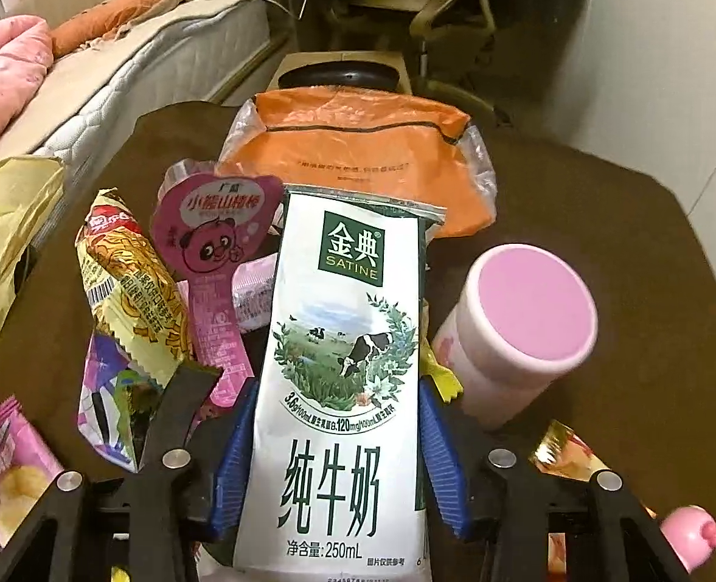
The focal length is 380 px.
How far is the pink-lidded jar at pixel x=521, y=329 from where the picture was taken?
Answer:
Its depth is about 10.9 cm.
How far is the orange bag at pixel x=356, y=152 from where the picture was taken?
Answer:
Its depth is about 19.7 cm.
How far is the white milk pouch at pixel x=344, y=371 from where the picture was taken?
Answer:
Its depth is about 10.5 cm.
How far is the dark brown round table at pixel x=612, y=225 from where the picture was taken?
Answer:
Its depth is about 23.7 cm.
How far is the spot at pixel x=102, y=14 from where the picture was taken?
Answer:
Its depth is about 63.7 cm.
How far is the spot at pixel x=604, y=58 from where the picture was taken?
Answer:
Its depth is about 71.4 cm.
